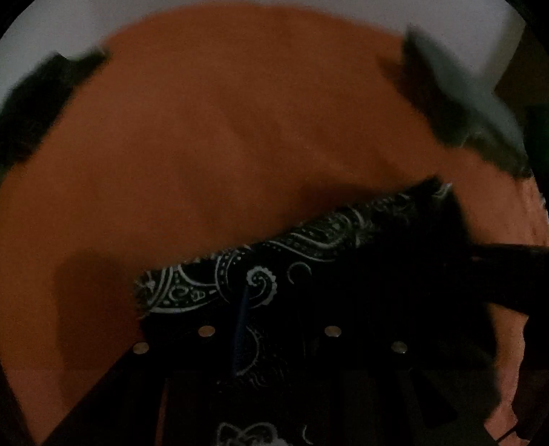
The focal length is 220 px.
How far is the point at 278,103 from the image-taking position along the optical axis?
0.523 feet

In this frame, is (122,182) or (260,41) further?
(260,41)

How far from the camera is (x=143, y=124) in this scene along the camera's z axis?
138 mm

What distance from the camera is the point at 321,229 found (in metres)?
0.135

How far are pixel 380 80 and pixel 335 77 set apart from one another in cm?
7.5

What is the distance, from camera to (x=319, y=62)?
0.211m

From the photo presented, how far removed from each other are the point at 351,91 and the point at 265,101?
0.315ft

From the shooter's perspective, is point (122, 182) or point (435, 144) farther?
point (435, 144)

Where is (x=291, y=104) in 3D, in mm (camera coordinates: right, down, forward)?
(14, -96, 161)

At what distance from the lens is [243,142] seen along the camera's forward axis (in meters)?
0.139

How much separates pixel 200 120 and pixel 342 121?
11.0 centimetres

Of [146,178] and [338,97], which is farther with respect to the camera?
[338,97]

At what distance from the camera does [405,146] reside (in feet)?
0.528

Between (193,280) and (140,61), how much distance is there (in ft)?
0.957

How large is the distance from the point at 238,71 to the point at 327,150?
127mm

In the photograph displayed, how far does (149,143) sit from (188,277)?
0.095 metres

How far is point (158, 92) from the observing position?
158 millimetres

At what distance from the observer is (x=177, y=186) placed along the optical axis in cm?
12.5

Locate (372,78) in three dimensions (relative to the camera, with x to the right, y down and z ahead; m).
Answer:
(0.121, -0.179, 0.212)

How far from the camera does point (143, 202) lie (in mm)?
119

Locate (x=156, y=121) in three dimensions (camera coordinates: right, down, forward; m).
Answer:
(-0.089, -0.079, 0.140)
